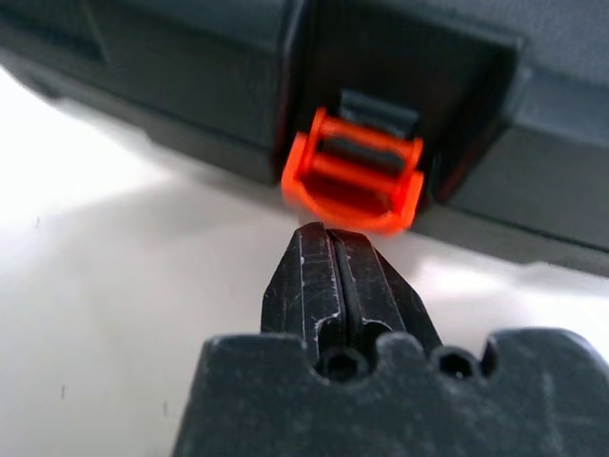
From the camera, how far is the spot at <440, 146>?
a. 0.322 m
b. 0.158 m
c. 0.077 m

c.

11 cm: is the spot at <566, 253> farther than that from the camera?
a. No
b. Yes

a.

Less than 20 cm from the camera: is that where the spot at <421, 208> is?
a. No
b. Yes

b.

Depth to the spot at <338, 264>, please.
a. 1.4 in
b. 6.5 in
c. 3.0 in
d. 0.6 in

c.

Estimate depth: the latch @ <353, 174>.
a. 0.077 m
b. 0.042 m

a.

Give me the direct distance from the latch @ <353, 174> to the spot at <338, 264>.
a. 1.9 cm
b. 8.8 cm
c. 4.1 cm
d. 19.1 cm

a.

